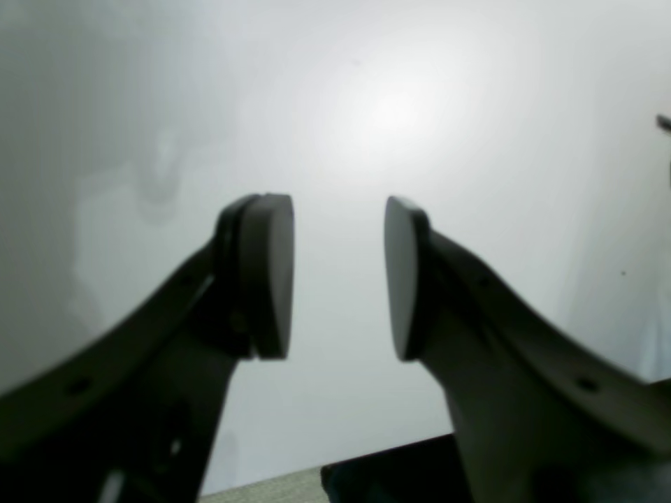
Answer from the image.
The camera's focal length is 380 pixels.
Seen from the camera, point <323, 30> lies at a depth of 25.2 cm.
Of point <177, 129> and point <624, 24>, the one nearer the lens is point <177, 129>.
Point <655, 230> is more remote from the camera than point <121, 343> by 38.7 cm.
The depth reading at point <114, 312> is 18.8 cm.
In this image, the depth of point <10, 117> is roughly 17.2 cm.
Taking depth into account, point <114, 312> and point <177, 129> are 10.0 cm apart.
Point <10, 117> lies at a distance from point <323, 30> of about 18.1 cm.
